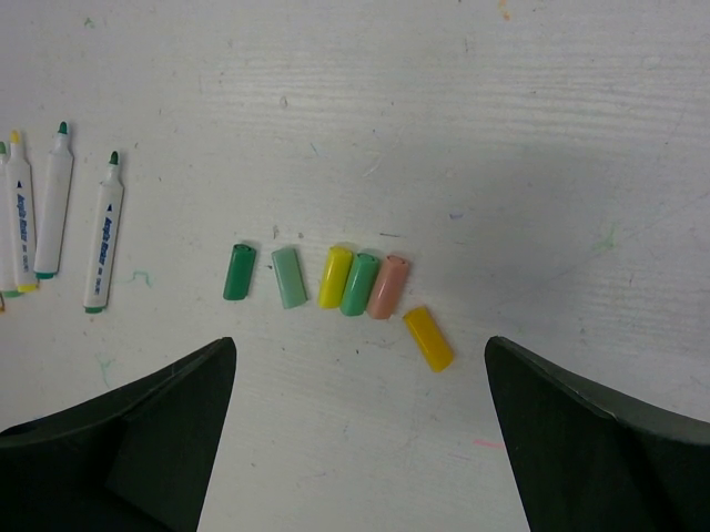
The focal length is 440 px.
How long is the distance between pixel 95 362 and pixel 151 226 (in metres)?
0.128

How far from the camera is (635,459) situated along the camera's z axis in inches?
2.69

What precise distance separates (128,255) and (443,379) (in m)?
0.209

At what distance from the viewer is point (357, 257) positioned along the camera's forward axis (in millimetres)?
212

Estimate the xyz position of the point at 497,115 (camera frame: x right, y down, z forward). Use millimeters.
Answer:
(55, -65, 180)

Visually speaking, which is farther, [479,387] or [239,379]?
[239,379]

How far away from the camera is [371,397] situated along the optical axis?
0.783 ft

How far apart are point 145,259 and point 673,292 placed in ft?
0.917

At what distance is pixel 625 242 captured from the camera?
0.175 metres

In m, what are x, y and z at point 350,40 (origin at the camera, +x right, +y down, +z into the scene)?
(-0.006, -0.104, 0.193)

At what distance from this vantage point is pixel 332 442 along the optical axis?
257 mm

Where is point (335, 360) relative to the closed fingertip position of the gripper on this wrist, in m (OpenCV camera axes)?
(-0.014, 0.030, 0.091)

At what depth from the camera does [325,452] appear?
0.857ft

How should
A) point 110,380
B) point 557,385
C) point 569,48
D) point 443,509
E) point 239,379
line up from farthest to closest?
1. point 110,380
2. point 239,379
3. point 443,509
4. point 569,48
5. point 557,385

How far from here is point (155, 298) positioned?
27.8cm

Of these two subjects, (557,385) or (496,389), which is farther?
(496,389)

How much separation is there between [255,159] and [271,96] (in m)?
0.032

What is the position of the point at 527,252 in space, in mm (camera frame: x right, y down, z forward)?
(71, -9, 190)

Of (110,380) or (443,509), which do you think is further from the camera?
(110,380)

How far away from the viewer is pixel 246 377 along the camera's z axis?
26.7cm

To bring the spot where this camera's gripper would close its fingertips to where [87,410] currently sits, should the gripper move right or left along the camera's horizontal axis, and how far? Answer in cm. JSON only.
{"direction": "left", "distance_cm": 5.3}

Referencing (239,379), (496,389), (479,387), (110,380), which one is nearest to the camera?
(496,389)

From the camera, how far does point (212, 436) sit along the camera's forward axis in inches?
4.93

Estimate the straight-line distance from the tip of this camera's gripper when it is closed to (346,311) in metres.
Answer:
0.069

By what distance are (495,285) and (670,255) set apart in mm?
69

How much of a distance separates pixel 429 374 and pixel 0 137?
318 millimetres

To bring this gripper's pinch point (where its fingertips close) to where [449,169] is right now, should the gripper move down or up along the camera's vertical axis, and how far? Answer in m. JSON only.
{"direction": "up", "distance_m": 0.064}
